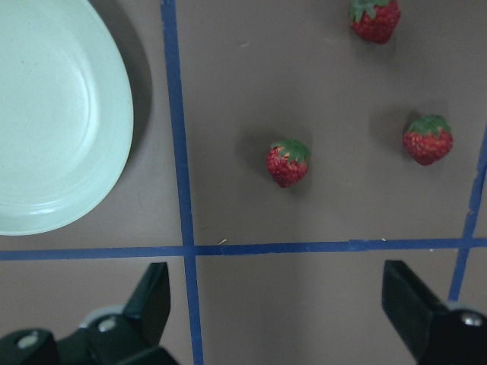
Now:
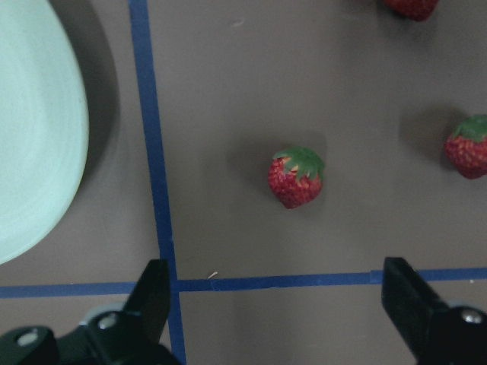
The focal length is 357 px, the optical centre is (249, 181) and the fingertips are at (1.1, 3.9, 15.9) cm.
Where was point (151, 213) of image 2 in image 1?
[175, 191]
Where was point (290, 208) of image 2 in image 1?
[283, 186]
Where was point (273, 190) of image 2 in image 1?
[270, 172]
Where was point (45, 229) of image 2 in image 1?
[94, 201]
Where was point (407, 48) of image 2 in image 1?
[373, 64]
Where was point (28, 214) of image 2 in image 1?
[81, 189]
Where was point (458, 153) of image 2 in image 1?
[411, 144]
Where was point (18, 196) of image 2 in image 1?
[73, 175]
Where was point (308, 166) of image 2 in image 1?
[297, 153]
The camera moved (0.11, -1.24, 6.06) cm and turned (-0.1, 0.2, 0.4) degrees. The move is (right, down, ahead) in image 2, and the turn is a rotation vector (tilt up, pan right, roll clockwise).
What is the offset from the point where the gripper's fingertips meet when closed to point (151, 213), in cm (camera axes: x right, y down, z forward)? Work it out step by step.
Same point in image 1: (175, 191)
Lens distortion: small
Without the rotation = (175, 191) rotated by (0.1, -0.2, -0.4) degrees = (174, 191)
Shift in x = 174 - 151 = 23 px
Pixels from centre = 174 - 249 = -75 px
Depth = (focal length * move right - pixels from centre * move ahead) / shift = (357 * 0.11 - (-75) * 6.06) / 23 = (39.27 - (-454.5)) / 23 = 493.77 / 23 = 21.5 cm
Right of the camera = (x - centre x) * depth / focal length = (151 - 249) * 21.5 / 357 = -5.9 cm
Down from the camera = (y - centre y) * depth / focal length = (213 - 181) * 21.5 / 357 = 1.9 cm
Offset = (right, down, depth) - fingertips = (-5.9, 1.9, 21.5) - (1.1, 3.9, 15.9) = (-7.0, -2.0, 5.6) cm
Between the fingers? no
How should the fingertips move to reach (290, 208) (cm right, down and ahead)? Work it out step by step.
Same point in image 1: (283, 186)
Lens distortion: small
Without the rotation = (283, 186) rotated by (0.1, -0.2, -0.4) degrees = (282, 185)
Shift in y = 185 - 208 = -23 px
Pixels from centre = 185 - 181 = 4 px
Depth = (focal length * move down - pixels from centre * move ahead) / shift = (357 * (-1.24) - 4 * 6.06) / (-23) = (-442.68 - 24.24) / (-23) = -466.92 / (-23) = 20.3 cm
Right of the camera = (x - centre x) * depth / focal length = (290 - 249) * 20.3 / 357 = 2.3 cm
Down from the camera = (y - centre y) * depth / focal length = (208 - 181) * 20.3 / 357 = 1.5 cm
Offset = (right, down, depth) - fingertips = (2.3, 1.5, 20.3) - (1.1, 3.9, 15.9) = (1.2, -2.4, 4.4) cm
Between the fingers? no
